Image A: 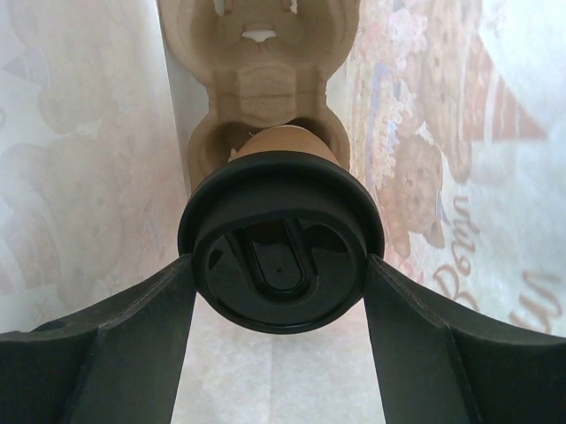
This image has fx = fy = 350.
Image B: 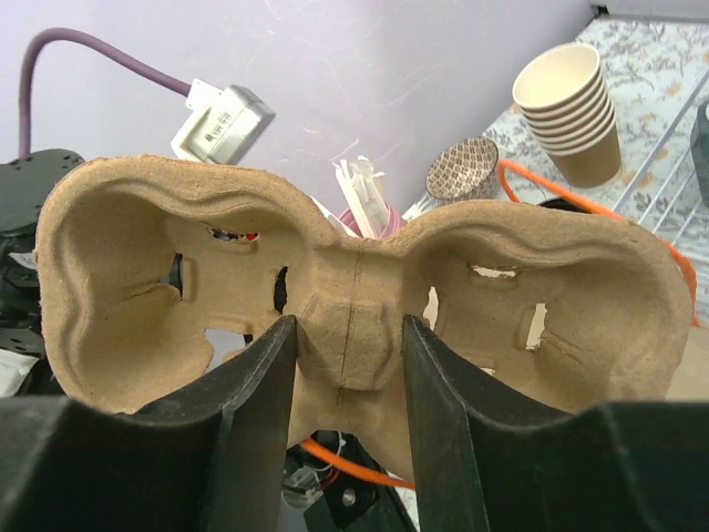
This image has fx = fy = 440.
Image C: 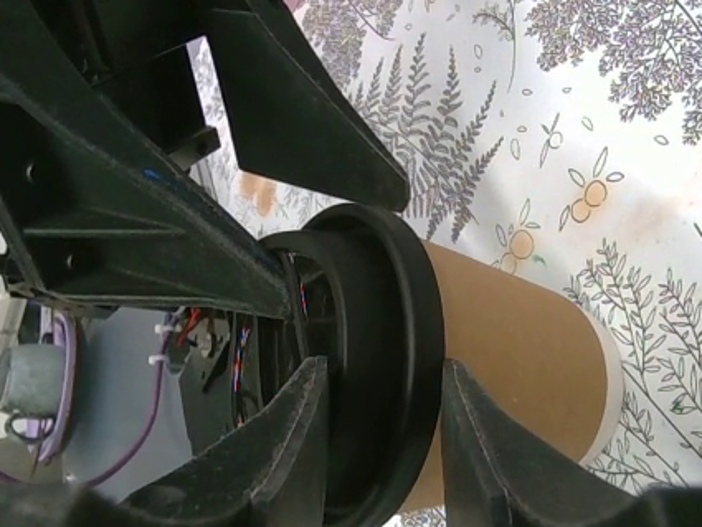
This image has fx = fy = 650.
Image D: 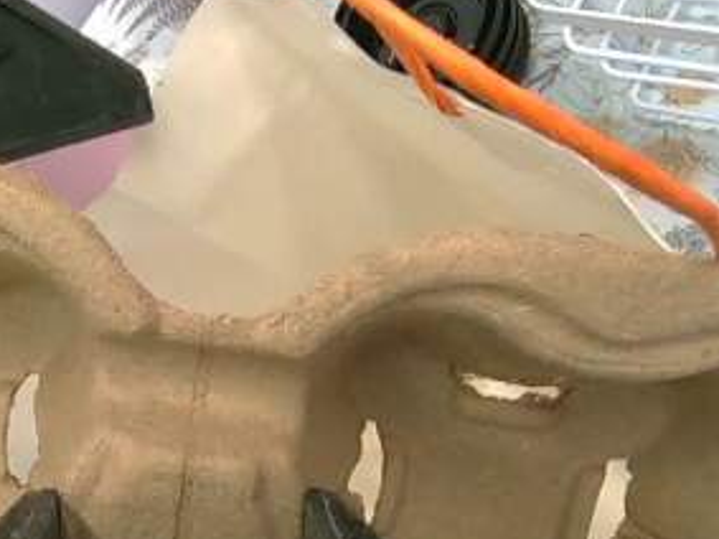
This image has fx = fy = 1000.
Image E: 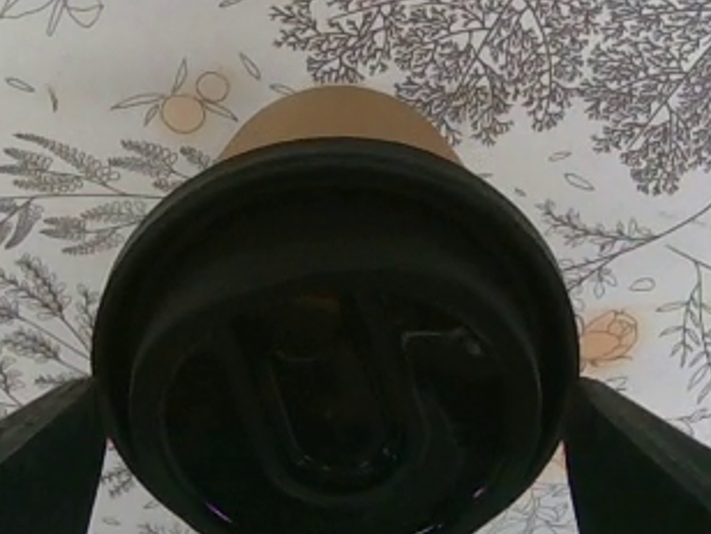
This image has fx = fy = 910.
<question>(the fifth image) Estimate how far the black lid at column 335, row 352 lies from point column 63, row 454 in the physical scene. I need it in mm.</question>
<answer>46</answer>
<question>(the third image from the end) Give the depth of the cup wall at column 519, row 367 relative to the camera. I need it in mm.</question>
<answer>166</answer>
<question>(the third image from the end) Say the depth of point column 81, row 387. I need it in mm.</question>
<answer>884</answer>
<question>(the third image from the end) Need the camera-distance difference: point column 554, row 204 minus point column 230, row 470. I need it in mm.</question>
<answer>155</answer>
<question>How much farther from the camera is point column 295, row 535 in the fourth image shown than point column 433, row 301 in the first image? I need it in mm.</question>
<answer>51</answer>
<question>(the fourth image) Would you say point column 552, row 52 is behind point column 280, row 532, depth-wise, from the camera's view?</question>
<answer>yep</answer>
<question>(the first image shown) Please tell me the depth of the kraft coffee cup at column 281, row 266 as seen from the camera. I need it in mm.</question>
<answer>137</answer>
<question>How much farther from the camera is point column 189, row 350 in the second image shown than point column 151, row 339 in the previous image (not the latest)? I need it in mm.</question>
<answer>49</answer>
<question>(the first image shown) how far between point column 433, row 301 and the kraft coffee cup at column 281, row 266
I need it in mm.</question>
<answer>61</answer>
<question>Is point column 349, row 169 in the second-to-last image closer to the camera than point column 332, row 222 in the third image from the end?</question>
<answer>nope</answer>
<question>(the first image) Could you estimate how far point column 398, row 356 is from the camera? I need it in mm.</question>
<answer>100</answer>
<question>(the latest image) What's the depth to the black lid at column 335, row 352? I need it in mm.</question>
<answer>149</answer>
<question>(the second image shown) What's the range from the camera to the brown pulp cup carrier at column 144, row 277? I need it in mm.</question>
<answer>170</answer>
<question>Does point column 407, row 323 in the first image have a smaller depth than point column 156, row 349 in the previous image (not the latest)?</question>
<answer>yep</answer>
